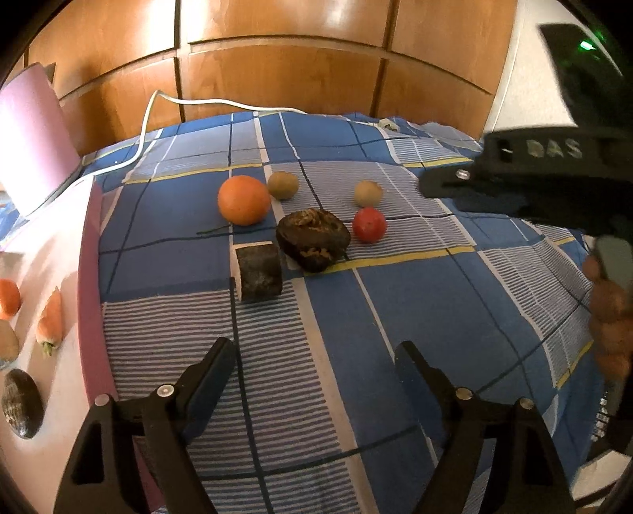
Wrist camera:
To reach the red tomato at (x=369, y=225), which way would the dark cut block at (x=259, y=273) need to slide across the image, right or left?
right

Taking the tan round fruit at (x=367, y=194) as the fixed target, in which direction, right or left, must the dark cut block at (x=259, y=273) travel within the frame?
right

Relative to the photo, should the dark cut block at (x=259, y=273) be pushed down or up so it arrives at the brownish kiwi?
up

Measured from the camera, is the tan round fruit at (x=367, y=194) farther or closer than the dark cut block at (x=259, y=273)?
farther

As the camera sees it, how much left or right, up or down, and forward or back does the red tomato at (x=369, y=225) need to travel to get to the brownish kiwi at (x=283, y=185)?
left by 2.6 inches, up by 1.6 inches and forward by 1.1 inches

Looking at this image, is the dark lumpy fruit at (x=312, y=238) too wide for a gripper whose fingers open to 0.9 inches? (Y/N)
Y

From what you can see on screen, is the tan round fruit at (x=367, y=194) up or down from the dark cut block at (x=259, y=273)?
up

